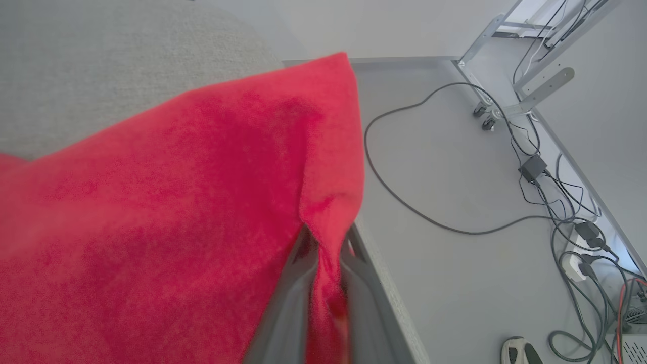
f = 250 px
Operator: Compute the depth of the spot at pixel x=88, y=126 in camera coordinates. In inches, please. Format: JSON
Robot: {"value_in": 7}
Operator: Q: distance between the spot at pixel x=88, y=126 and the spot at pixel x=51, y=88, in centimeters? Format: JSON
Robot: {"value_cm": 5}
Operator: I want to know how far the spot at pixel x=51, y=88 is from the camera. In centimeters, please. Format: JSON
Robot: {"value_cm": 18}
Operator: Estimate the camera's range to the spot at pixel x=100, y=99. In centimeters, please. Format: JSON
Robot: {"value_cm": 18}
